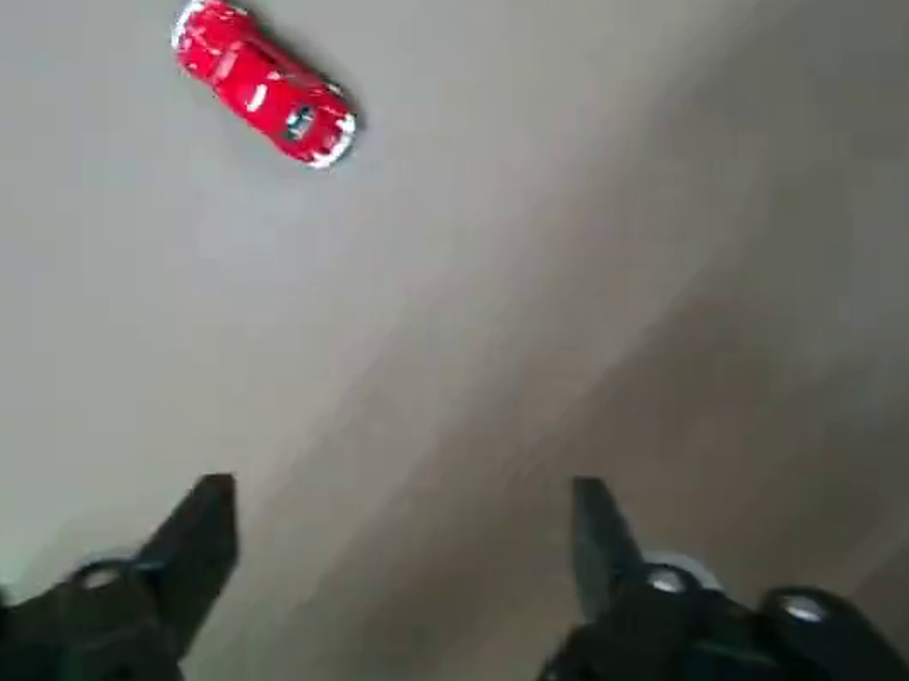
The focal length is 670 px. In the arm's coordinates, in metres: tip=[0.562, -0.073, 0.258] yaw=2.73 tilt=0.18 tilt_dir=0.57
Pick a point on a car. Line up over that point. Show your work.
Car: at (263, 79)
Where the gripper would land: (477, 248)
Offset right in the image: about -0.117 m
Offset up in the image: about 0.098 m
Image right, in the arm's axes = (cos(yaw), sin(yaw)) = (cos(2.73), sin(2.73)) = (-0.916, 0.400)
Image up, in the arm's axes = (-sin(yaw), cos(yaw)) = (-0.400, -0.916)
Move = offset right * image right + offset up * image up = -0.117 * (-0.916, 0.400) + 0.098 * (-0.400, -0.916) = (0.068, -0.137) m
New position = tip + move = (0.562, -0.073) + (0.068, -0.137) = (0.630, -0.210) m
Distance to move = sqrt(0.068^2 + (-0.137)^2) = 0.153 m
Already lined up (within 0.02 m)? 0.153 >= 0.02, so no
